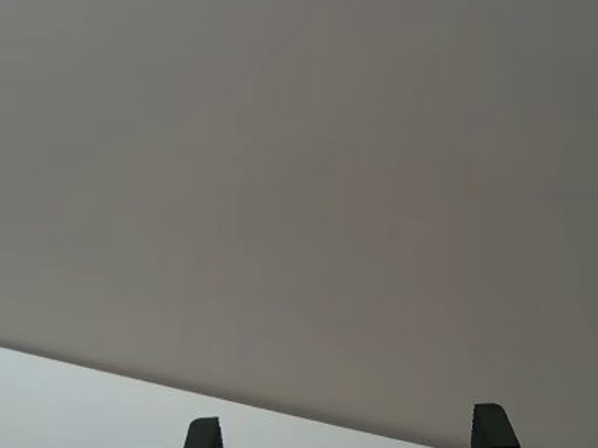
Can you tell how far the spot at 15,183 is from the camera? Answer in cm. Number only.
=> 52.6
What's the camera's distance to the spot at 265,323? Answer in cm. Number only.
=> 47.4
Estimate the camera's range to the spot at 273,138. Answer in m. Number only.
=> 0.420
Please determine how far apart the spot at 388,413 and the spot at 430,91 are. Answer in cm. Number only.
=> 24.8
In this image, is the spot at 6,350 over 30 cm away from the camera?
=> yep
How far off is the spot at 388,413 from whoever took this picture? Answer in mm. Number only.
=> 458
